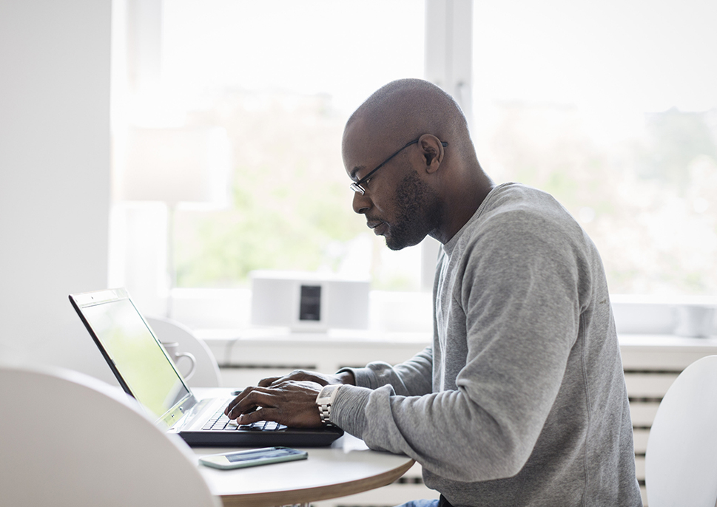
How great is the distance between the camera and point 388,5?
248 centimetres

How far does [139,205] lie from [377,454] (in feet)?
4.76

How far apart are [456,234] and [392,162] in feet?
0.63

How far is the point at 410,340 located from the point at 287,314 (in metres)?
0.46

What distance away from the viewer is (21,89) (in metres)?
2.04

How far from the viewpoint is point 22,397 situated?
55cm

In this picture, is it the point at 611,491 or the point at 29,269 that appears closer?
the point at 611,491

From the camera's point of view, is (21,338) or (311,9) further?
(311,9)

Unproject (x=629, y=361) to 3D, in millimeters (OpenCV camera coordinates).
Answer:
(991, 397, 2145)

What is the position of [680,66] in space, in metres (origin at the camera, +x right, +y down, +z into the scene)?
(1.40, -0.82, 2.56)

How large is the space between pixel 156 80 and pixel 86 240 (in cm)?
74

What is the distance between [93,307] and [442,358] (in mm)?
662

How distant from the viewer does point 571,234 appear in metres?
0.91

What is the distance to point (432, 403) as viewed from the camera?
2.88 feet

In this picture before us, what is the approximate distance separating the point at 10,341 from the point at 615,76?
2601 mm

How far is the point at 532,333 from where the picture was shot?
2.66ft

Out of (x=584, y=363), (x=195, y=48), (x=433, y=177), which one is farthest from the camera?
(x=195, y=48)

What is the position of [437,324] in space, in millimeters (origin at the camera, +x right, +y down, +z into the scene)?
(166, 148, 1228)

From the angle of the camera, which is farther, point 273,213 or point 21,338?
point 273,213

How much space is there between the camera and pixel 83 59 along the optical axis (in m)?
2.06

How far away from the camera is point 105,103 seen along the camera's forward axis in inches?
81.5

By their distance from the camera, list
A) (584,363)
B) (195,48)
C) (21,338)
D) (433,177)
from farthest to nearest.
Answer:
1. (195,48)
2. (21,338)
3. (433,177)
4. (584,363)

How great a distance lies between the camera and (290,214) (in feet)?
8.14
